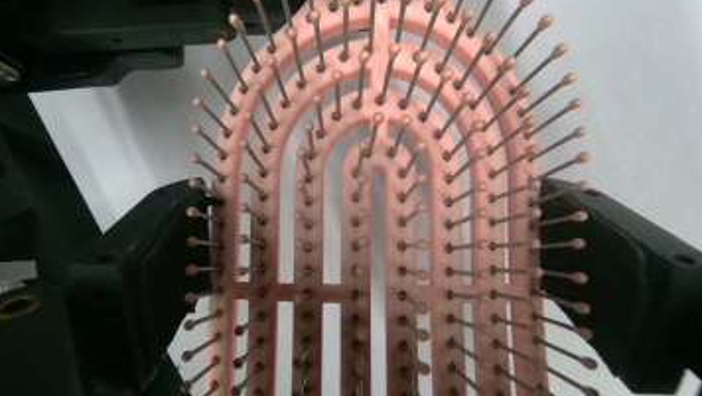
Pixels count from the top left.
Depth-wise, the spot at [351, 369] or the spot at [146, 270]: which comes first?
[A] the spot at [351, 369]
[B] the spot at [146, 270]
[B] the spot at [146, 270]
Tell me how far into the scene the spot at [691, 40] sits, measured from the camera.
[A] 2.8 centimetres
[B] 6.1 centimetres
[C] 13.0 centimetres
[C] 13.0 centimetres
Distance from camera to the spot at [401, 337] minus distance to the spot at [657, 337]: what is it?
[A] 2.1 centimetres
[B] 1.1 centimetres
[A] 2.1 centimetres
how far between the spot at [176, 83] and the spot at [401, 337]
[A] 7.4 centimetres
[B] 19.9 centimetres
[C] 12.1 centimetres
[C] 12.1 centimetres
